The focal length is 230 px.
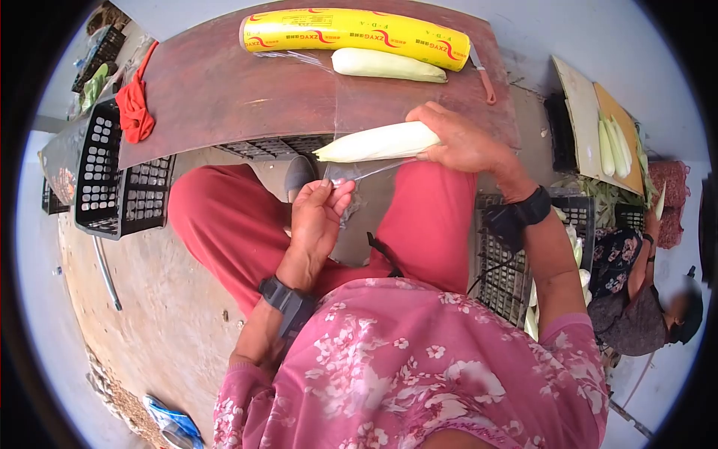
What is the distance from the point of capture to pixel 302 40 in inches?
11.11

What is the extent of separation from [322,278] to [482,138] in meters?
0.32

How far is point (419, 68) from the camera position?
0.33 meters

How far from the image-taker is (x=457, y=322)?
0.22 m

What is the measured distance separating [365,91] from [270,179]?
1.322ft

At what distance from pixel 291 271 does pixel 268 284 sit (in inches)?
1.55

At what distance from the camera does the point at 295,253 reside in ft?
0.97

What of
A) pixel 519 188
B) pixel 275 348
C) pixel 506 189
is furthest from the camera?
pixel 275 348

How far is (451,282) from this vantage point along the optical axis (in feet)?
1.20

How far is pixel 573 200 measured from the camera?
545 millimetres

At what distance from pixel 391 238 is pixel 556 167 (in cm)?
89.6

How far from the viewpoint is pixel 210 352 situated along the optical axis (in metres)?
0.69

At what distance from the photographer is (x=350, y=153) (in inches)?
12.41

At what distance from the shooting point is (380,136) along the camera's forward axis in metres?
0.30

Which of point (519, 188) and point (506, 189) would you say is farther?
point (506, 189)

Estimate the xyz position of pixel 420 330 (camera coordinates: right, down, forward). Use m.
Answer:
(0.052, 0.097, 0.207)

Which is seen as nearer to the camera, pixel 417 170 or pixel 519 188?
pixel 519 188

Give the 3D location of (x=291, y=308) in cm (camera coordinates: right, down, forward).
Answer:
(-9.5, 9.5, 26.3)

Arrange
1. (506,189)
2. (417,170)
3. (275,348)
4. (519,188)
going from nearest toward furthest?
(519,188), (506,189), (275,348), (417,170)

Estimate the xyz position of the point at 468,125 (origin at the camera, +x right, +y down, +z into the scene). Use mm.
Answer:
(118, -124, 230)

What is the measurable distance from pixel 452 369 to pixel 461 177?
0.867 feet

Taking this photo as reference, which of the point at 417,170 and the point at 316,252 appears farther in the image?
the point at 417,170

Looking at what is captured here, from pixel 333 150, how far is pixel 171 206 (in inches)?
9.73
